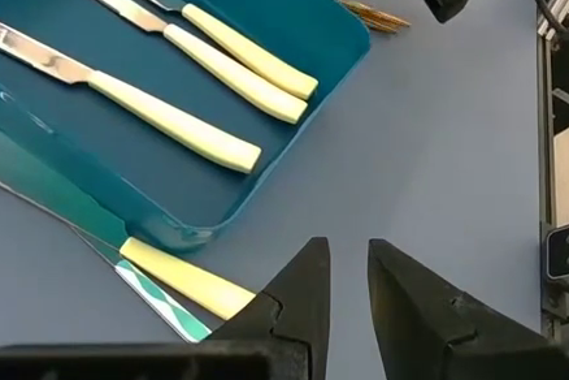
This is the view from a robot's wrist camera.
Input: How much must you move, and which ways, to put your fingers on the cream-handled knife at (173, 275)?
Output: left by 8.2 centimeters, down by 6.5 centimeters and forward by 9.2 centimeters
